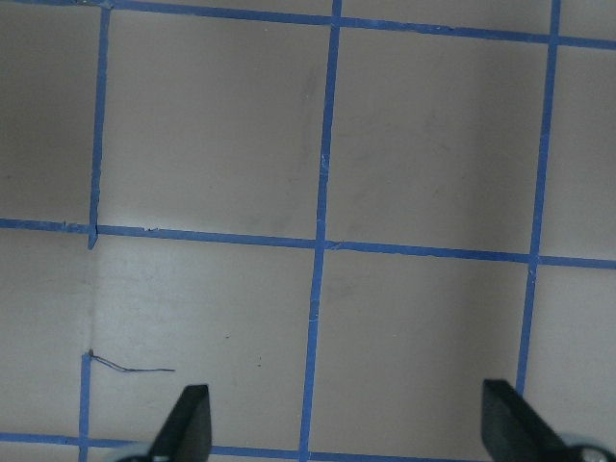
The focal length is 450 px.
the point at (x=251, y=329) depth value (centimeters): 50
direct distance the point at (x=376, y=105)–the point at (x=429, y=300) (centimeters): 22
the point at (x=429, y=300) z distance from camera (centimeters): 50
camera-to-point at (x=531, y=33) distance (centimeters): 48
dist the point at (x=531, y=33) to the point at (x=78, y=179) (centimeters): 51
the point at (x=337, y=333) depth value (centimeters): 50
lens-to-point at (x=339, y=246) distance (centimeters): 49
